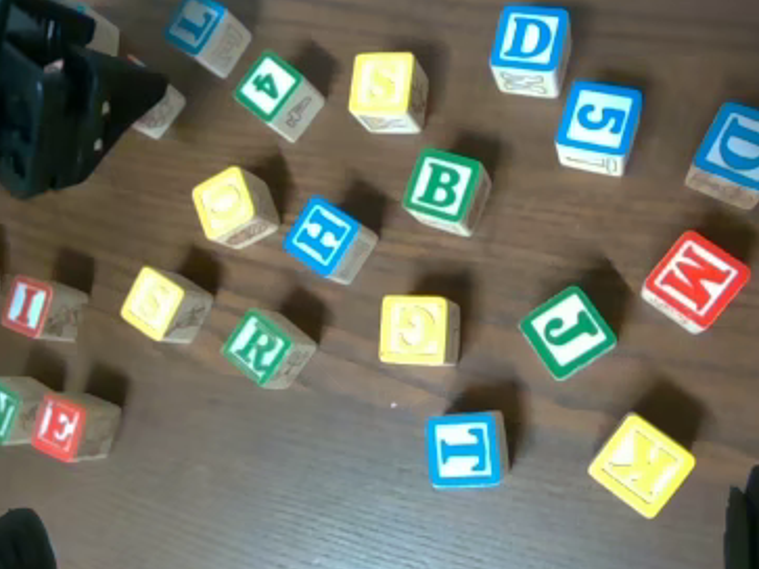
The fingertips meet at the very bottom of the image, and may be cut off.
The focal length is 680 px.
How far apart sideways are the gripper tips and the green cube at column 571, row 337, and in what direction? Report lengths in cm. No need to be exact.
right: 8 centimeters
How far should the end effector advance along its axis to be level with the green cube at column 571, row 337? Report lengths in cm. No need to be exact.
18 centimeters
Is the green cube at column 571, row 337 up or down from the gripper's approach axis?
down
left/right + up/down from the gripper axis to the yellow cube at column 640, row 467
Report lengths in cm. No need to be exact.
right: 11 centimeters, down: 10 centimeters
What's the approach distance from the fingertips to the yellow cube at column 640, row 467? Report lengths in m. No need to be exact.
0.14 meters
